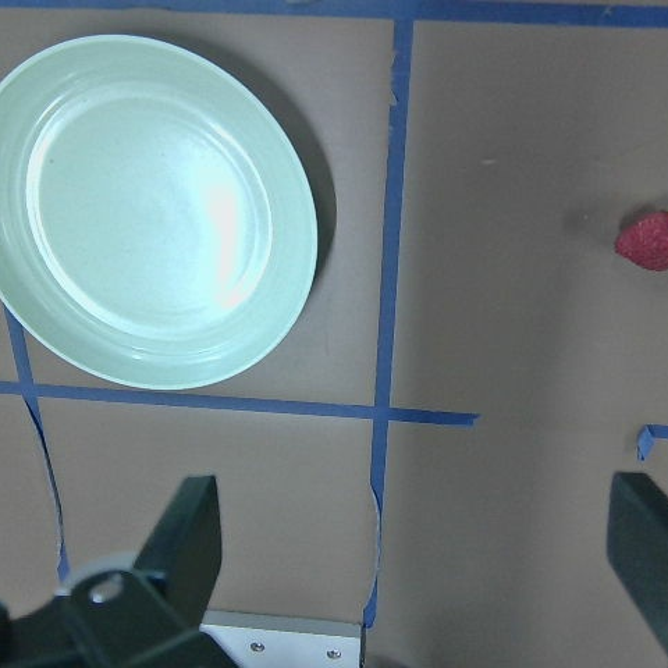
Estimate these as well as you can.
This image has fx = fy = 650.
The range from the camera to the gripped strawberry at column 656, row 242 is thirteen inches.
The off-center distance of the gripped strawberry at column 656, row 242 from the gripper centerline is five inches to the right.
The end-effector-frame vertical offset from the gripper line to the gripped strawberry at column 656, row 242 comes out to two inches up.
